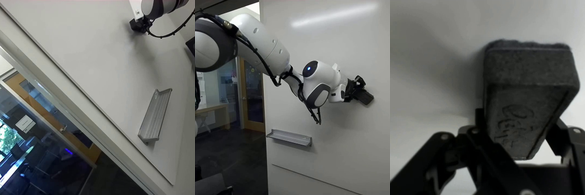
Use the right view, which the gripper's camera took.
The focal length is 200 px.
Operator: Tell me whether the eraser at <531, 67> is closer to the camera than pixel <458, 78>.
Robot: yes
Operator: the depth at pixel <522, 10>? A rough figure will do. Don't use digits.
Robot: ten centimetres
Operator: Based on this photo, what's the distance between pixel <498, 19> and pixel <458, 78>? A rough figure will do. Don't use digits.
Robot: five centimetres
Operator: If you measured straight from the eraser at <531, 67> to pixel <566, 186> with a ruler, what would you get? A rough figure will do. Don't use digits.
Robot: six centimetres
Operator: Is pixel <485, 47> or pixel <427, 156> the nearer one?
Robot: pixel <427, 156>
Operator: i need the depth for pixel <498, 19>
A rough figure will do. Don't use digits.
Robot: ten centimetres
